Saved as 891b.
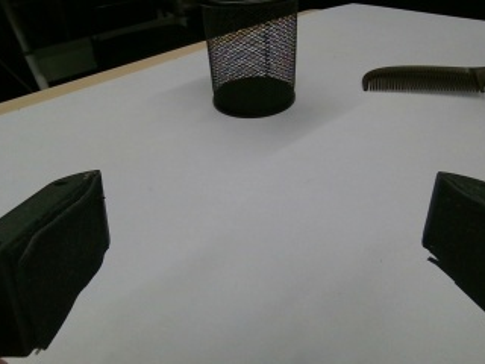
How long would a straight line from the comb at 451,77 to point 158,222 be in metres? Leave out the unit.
0.328
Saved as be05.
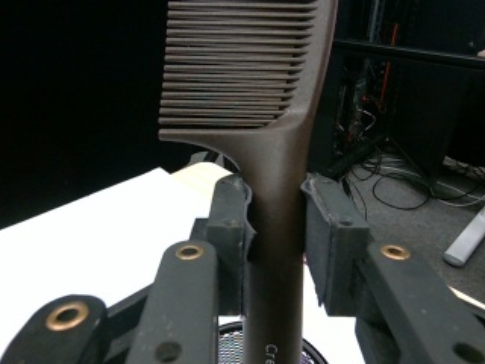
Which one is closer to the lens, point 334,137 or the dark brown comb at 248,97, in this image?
dark brown comb at 248,97
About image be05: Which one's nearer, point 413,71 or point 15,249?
point 15,249
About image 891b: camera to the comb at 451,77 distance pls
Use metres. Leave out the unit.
0.340
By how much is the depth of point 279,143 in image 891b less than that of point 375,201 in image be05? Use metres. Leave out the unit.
1.279
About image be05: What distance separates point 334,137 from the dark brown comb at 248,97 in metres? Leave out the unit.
1.603
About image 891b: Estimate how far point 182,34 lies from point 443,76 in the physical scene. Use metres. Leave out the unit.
1.270
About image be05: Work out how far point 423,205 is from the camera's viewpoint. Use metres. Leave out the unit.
1.509
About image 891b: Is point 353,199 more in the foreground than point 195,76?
yes
